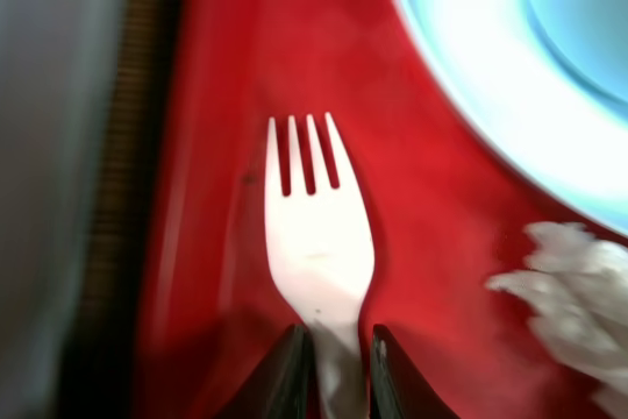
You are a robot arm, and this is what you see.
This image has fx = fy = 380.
I'm teleoperating. How do I nudge the gripper in its own frame to get to the crumpled tissue near [602, 309], in centimetres? Tell me briefly.
6.1 centimetres right, 1.4 centimetres up and 0.3 centimetres back to get there.
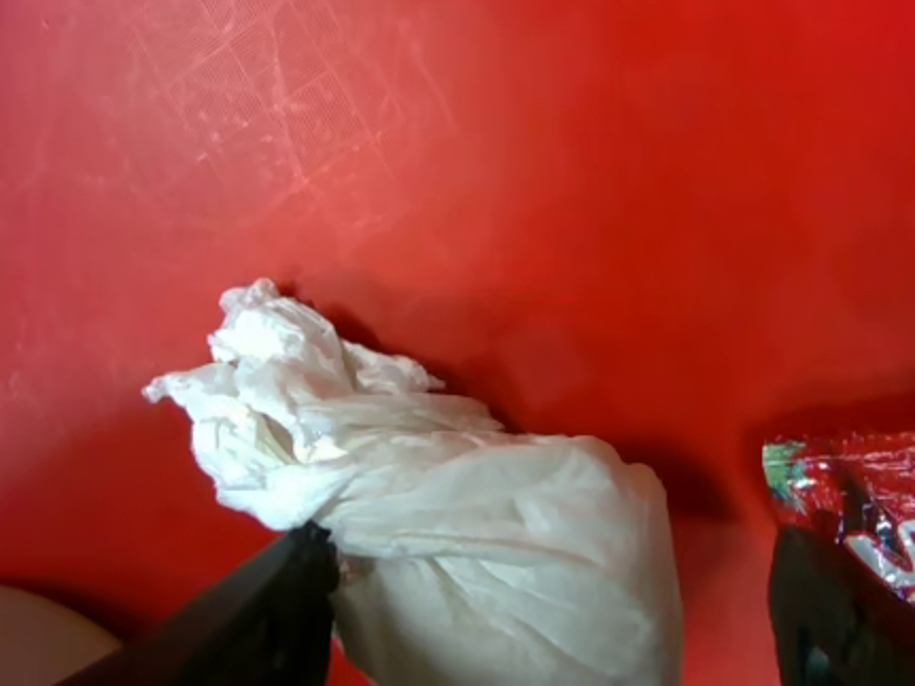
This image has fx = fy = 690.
I'm teleoperating. How do I nudge the gripper in its own frame to get to the crumpled white tissue near [453, 517], in centimetres? Tell me briefly.
1.3 centimetres left, 0.8 centimetres up and 0.2 centimetres back to get there.
